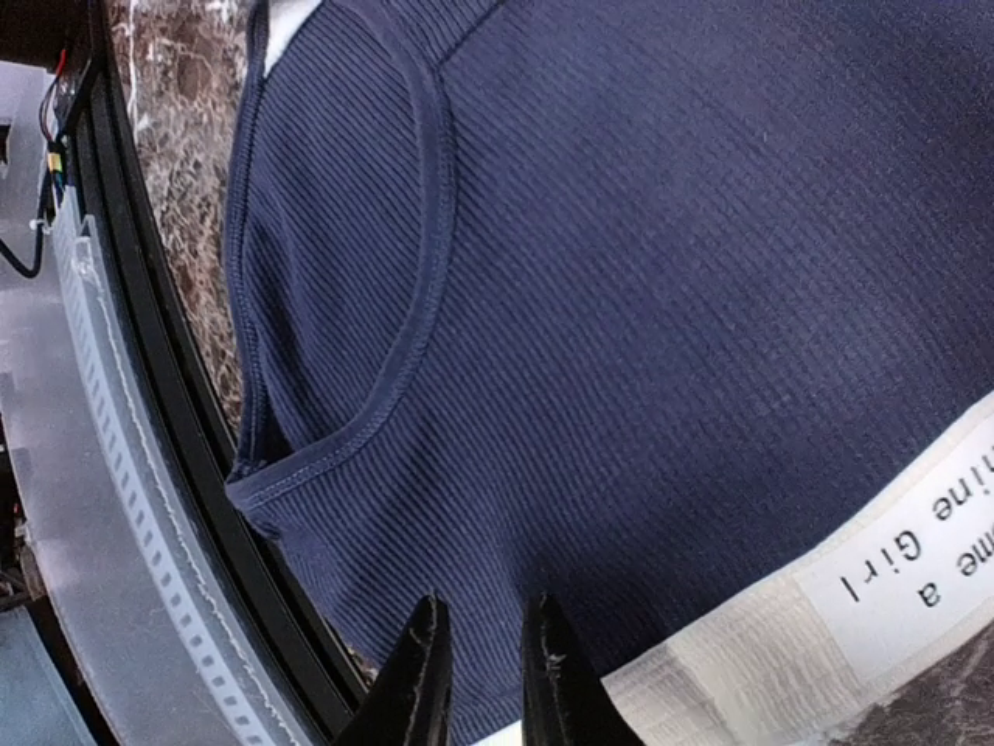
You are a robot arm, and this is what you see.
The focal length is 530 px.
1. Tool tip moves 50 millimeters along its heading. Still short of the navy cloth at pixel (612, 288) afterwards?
nope
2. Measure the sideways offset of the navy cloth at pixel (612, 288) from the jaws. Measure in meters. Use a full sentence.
The TCP must translate sideways to align with the navy cloth at pixel (612, 288), by 0.024 meters to the right.
